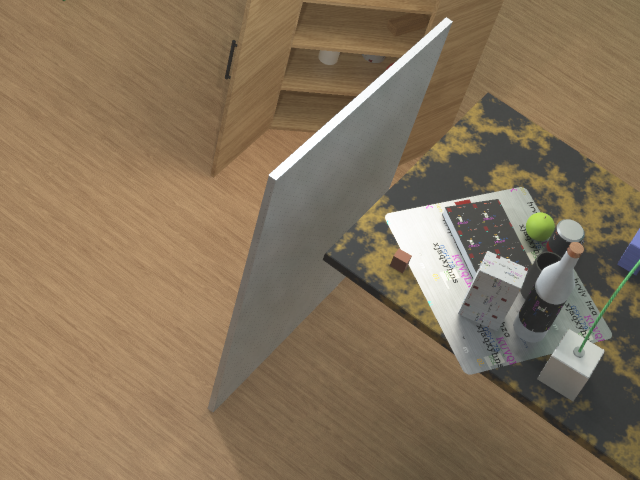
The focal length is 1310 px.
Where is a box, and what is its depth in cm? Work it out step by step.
Position in the image: (493, 291)
Edge pixels: (472, 281), (513, 301)
Apparent size = √((513 - 472)² + (301 - 281)²) = 46 px
True size ≈ 9.8 cm
Depth = focal length · true size / apparent size = 1310 · 9.8 / 46 = 279.1 cm
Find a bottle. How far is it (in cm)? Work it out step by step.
Position in the image: (547, 296)
Edge pixels: (536, 283), (566, 300)
Apparent size = √((566 - 536)² + (300 - 283)²) = 34 px
True size ≈ 7.3 cm
Depth = focal length · true size / apparent size = 1310 · 7.3 / 34 = 281.3 cm
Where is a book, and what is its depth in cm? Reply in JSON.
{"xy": [484, 233], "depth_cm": 302.1}
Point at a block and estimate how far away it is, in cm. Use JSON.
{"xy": [400, 260], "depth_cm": 291.0}
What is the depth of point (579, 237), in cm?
294.3
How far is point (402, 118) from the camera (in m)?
3.460
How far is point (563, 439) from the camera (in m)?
3.838
